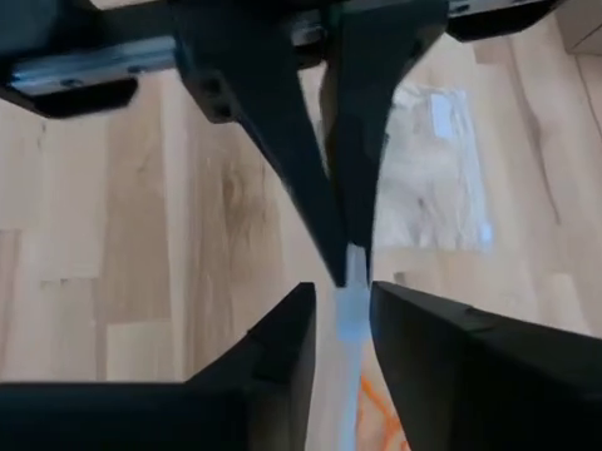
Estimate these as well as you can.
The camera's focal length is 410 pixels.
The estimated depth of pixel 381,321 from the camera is 9.6 centimeters.
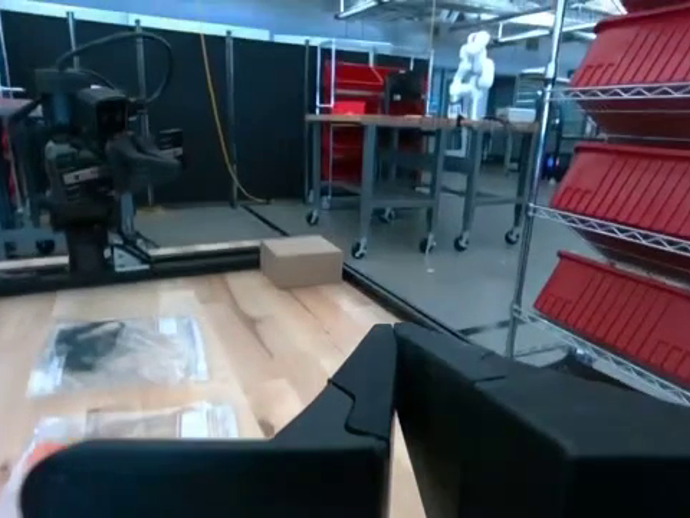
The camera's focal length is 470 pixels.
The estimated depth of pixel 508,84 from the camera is 445.1 centimeters.
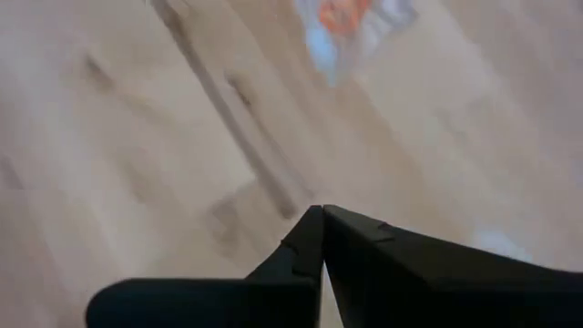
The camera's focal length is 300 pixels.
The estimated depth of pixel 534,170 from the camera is 19.7 centimeters.
